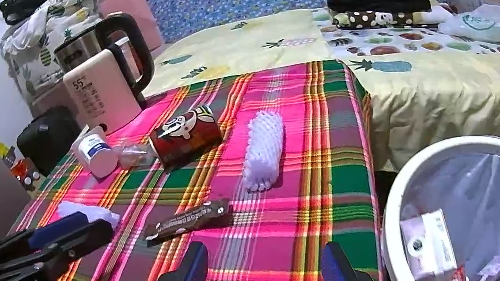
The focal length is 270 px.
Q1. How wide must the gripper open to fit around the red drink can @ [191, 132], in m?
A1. 0.051 m

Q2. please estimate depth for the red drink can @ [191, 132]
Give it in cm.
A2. 31.4 cm

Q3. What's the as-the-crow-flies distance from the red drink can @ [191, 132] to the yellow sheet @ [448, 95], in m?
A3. 0.511 m

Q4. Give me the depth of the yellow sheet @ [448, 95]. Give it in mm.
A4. 451 mm

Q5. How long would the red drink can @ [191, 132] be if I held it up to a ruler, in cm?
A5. 8.1 cm

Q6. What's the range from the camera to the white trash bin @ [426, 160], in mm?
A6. 229 mm

